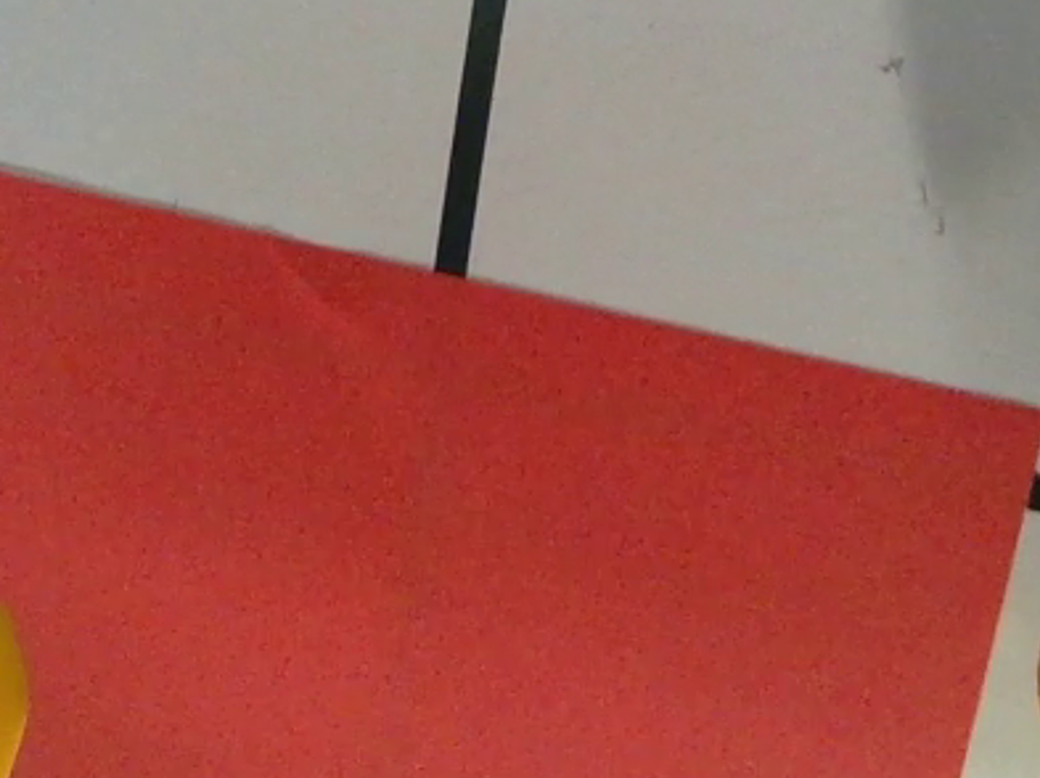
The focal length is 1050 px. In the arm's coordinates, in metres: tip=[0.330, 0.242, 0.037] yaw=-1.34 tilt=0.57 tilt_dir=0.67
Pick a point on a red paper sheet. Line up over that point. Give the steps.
Red paper sheet: pixel (403, 575)
Where the gripper would land: (580, 579)
Error right in the image ≈ -0.021 m
Error up in the image ≈ -0.001 m
Image right, in the arm's axes = (cos(yaw), sin(yaw)) = (cos(-1.34), sin(-1.34)) = (0.229, -0.973)
Image up, in the arm's axes = (-sin(yaw), cos(yaw)) = (0.973, 0.229)
Move = error right × image right + error up × image up = -0.021 × (0.229, -0.973) + (-0.001) × (0.973, 0.229) = (-0.006, 0.020) m
New position = tip + move = (0.330, 0.242) + (-0.006, 0.020) = (0.324, 0.262) m
Length of the move = √((-0.006)² + 0.020²) = 0.021 m
Already lined up (within 0.02 m)? 0.021 ≥ 0.02, so no
